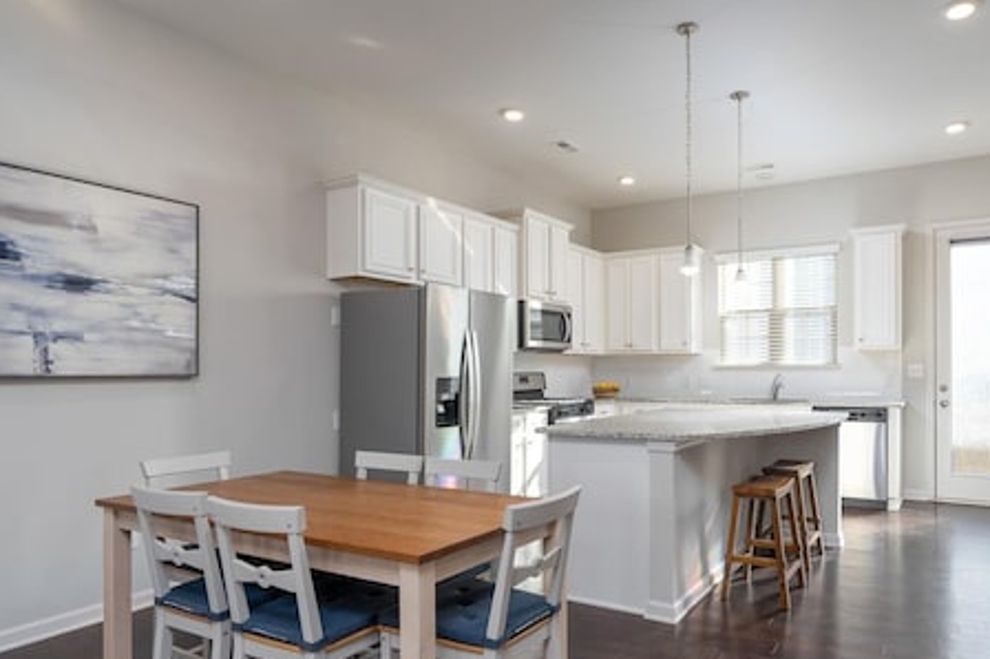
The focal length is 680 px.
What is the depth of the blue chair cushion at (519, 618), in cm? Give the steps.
Endpoints: (439, 639), (544, 593)
True span ~ 34.3 cm
Apparent span = sqrt((544 - 439)**2 + (639 - 593)**2) = 115 px
Distance = focal length * true span / apparent span = 680 * 34.3 / 115 = 202.8 cm
